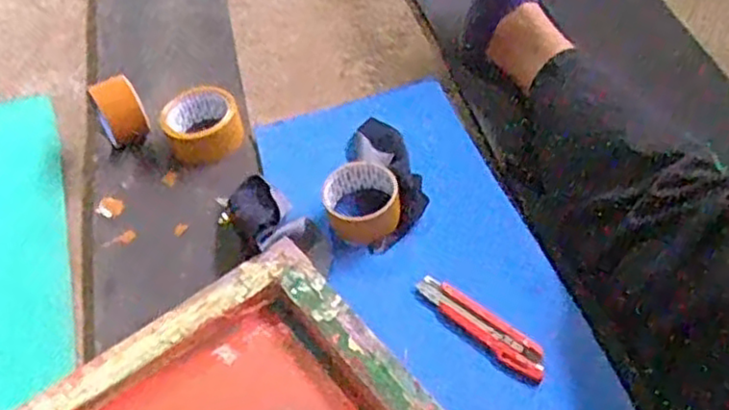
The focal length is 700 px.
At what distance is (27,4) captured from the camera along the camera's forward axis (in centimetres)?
114.6

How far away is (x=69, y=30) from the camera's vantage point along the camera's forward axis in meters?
1.10

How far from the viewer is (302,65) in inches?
39.82

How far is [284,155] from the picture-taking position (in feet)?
2.81

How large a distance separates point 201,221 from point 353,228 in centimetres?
19.0

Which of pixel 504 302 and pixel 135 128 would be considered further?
pixel 135 128

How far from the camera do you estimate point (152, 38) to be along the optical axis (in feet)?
3.39

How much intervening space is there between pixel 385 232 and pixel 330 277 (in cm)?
7.9

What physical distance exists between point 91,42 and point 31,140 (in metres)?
0.23

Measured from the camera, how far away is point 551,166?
78.9 cm

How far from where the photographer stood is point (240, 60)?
1.04m

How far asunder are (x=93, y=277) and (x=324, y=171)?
0.936 ft

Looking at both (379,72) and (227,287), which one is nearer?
(227,287)

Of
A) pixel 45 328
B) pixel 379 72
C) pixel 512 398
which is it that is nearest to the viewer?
pixel 512 398

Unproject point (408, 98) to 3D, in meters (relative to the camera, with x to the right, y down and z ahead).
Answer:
(0.054, -0.132, 0.866)

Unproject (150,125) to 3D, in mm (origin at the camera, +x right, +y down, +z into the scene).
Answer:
(-260, -96, 848)

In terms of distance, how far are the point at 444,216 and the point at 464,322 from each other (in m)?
0.13

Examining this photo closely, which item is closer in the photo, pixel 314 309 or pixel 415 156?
pixel 314 309

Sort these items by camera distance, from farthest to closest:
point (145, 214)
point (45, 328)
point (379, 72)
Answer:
point (379, 72), point (145, 214), point (45, 328)

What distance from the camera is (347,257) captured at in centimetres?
75.6

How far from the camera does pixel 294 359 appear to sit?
0.69m

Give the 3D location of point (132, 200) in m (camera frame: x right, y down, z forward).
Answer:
(-0.276, -0.005, 0.830)

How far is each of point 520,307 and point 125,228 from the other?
1.492 ft
